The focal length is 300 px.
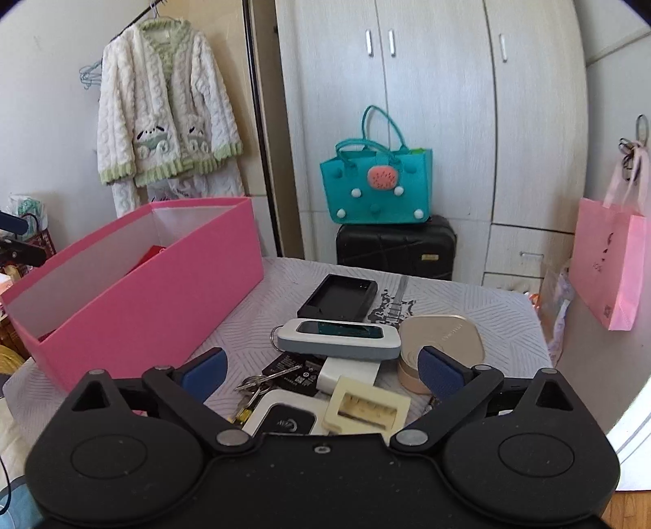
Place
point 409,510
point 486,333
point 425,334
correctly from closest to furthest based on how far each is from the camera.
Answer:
point 409,510
point 425,334
point 486,333

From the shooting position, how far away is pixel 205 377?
10.4 cm

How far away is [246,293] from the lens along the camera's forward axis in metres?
0.357

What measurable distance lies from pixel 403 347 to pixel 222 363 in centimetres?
15.7

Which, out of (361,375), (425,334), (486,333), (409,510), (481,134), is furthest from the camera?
(481,134)

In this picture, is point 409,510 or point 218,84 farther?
point 218,84

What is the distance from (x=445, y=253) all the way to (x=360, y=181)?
31.4 cm

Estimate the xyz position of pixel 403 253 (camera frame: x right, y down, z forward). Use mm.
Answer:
(231, -81, 839)

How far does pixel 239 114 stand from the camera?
3.640 ft

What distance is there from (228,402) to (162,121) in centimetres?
101.1

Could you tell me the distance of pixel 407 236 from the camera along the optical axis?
2.715 ft

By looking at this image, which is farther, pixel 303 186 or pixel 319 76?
pixel 303 186

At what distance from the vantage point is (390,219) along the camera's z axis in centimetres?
85.5

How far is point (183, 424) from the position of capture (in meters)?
0.061

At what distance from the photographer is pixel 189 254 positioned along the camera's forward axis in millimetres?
254

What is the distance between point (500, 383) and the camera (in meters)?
0.075

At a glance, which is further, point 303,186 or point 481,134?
point 303,186

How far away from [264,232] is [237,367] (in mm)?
1178

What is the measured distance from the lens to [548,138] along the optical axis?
27.12 inches

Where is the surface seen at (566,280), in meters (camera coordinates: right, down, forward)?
(0.833, -0.005, 0.787)

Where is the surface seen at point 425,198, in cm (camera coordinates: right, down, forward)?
(29.1, -23.3, 79.2)

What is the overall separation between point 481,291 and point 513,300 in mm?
42

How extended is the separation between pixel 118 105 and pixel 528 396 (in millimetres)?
1137
